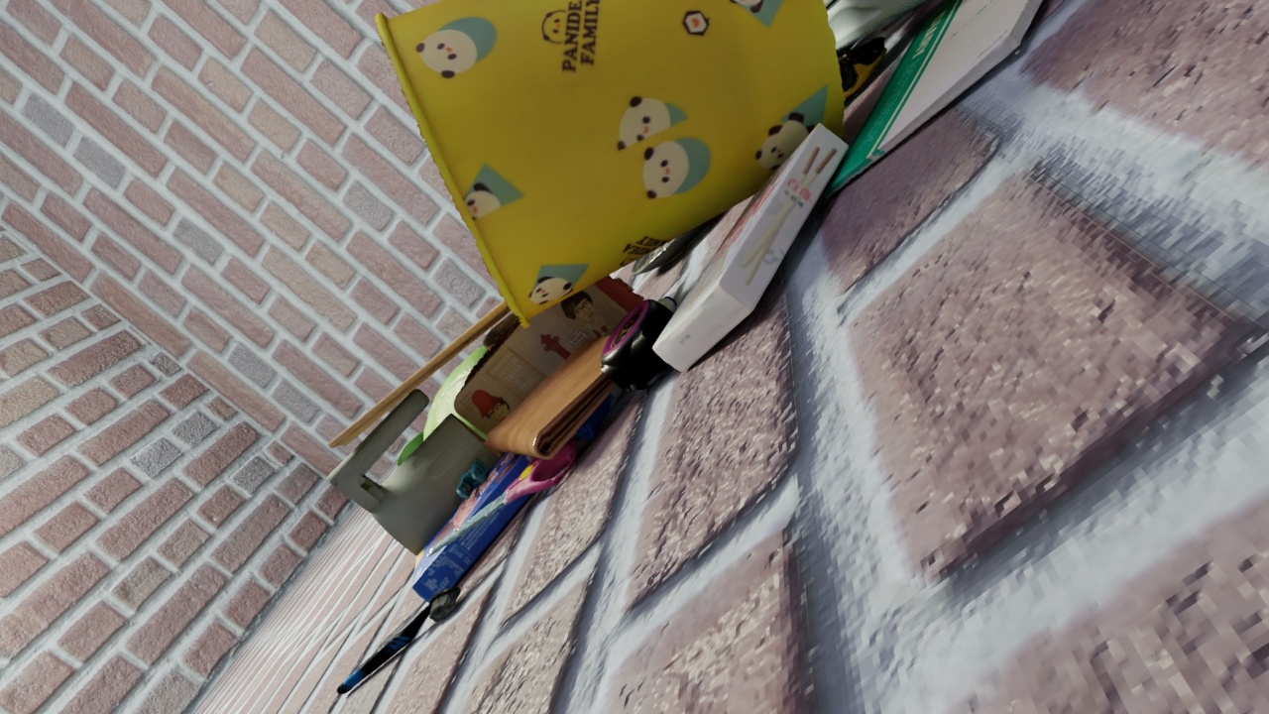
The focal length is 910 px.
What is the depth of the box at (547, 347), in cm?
77.7
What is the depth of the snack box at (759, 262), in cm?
54.7
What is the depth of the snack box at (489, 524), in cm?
69.2
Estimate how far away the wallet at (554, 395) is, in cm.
64.8
